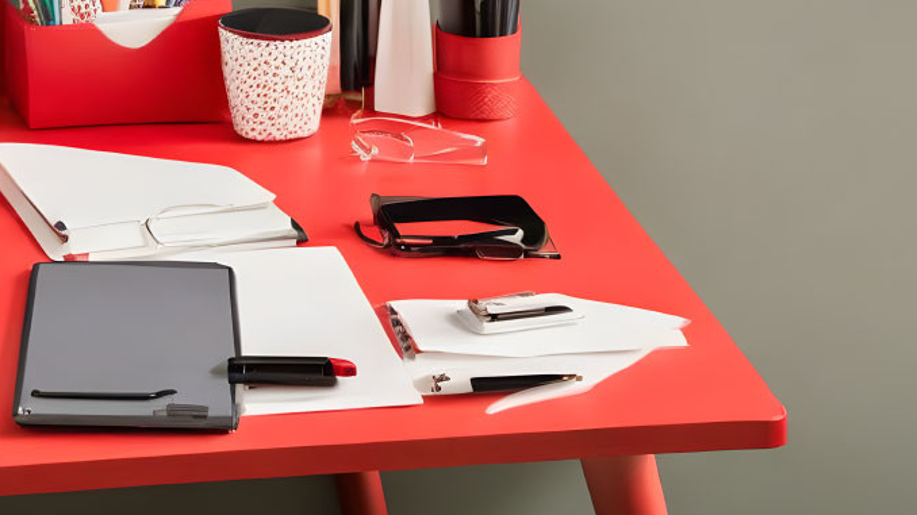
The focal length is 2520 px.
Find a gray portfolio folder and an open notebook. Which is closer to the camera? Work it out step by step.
Gray portfolio folder: pixel (130, 346), depth ~ 165.8 cm
Open notebook: pixel (131, 206), depth ~ 186.6 cm
Depths: 165.8 < 186.6
Answer: gray portfolio folder
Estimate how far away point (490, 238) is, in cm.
182.6
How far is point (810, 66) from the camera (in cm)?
241.2
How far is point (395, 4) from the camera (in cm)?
211.1
